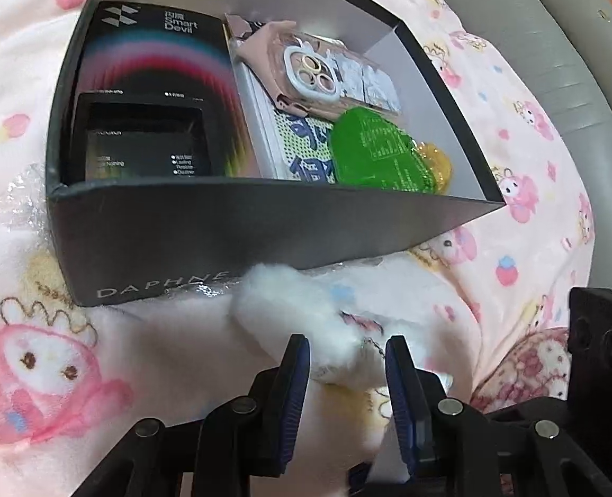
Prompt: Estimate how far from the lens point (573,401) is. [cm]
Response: 11

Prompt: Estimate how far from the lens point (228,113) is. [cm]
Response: 18

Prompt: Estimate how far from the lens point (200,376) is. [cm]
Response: 15

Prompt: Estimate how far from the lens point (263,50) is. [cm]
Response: 21

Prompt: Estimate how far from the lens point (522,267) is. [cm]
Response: 31

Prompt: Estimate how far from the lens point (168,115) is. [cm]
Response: 14

